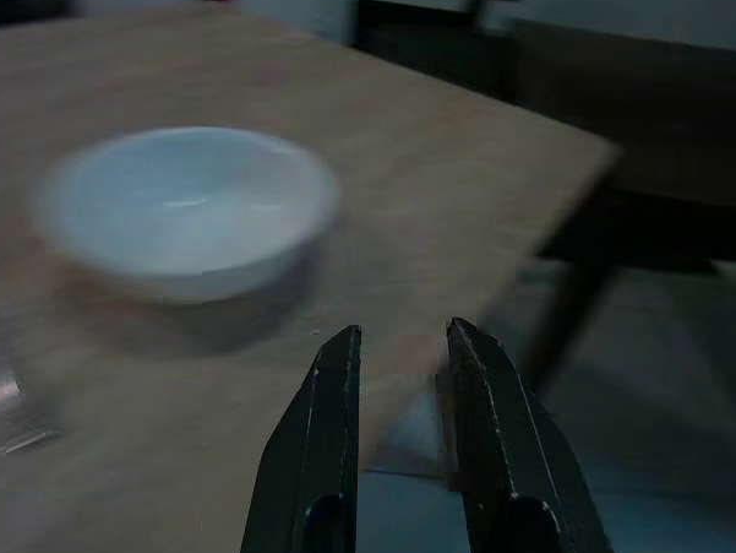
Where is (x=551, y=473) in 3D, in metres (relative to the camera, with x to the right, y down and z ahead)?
(0.025, 0.027, 0.068)

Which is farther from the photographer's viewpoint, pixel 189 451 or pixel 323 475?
pixel 189 451

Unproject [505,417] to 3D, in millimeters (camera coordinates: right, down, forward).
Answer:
(21, 22, 76)

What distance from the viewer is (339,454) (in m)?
0.071

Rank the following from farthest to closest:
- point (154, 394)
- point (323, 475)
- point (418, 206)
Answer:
point (418, 206), point (154, 394), point (323, 475)

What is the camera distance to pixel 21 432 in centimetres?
21.7

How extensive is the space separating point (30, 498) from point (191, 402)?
7.1 cm

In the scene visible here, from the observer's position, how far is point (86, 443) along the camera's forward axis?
0.708 feet

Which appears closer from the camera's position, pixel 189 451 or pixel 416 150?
pixel 189 451

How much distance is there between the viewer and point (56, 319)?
265 mm

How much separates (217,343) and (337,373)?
19.3 cm

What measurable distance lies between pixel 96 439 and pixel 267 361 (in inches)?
3.36

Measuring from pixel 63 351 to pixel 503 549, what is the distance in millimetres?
253

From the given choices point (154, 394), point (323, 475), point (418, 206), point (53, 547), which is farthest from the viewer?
point (418, 206)

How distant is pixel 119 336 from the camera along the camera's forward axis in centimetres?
26.1

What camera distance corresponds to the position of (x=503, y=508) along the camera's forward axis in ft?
0.218

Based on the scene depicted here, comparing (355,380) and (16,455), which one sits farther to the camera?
(16,455)

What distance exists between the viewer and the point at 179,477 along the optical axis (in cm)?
20.8

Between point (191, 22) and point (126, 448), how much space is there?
815 mm

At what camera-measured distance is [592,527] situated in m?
0.061

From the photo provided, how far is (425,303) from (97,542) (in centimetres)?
20.1

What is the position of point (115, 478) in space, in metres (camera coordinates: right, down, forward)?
(-0.107, 0.086, 0.206)

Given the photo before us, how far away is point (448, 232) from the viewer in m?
0.364
